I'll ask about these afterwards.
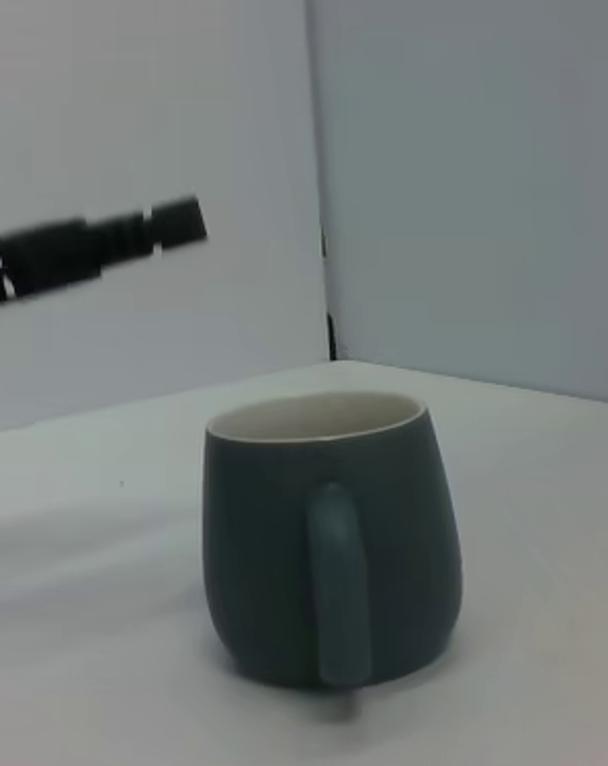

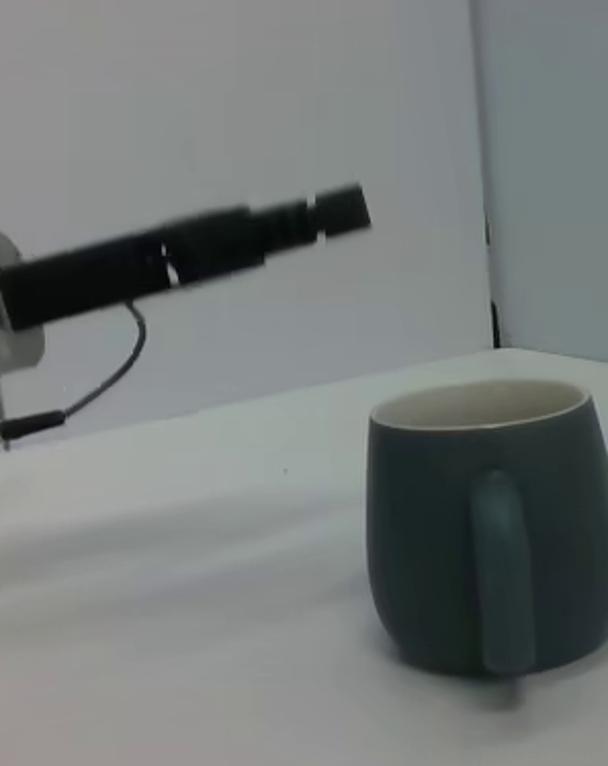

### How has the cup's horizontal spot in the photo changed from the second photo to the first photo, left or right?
Left.

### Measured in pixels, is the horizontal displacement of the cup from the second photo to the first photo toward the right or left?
Left.

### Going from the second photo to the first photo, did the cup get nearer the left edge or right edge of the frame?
Left edge.

